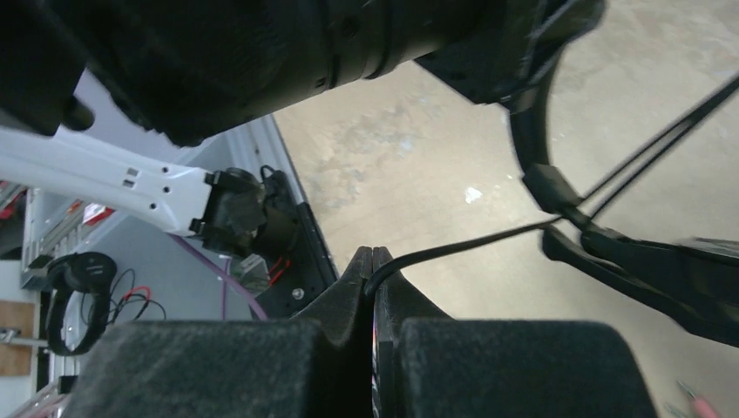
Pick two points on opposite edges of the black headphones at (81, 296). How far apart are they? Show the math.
Actual size ~ 16.3 cm
Endpoints: (80, 354), (82, 254)
Apparent size = sqrt((82 - 80)**2 + (354 - 254)**2) = 100 px
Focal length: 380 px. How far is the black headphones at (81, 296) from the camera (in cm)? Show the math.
Distance from the camera = focal length * actual size / apparent size = 380 * 16.3 / 100 = 61.9 cm
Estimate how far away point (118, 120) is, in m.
0.60
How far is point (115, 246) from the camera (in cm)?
69.2
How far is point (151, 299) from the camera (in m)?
0.59
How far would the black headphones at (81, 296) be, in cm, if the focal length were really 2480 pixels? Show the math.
Distance from the camera = focal length * actual size / apparent size = 2480 * 16.3 / 100 = 404.2 cm
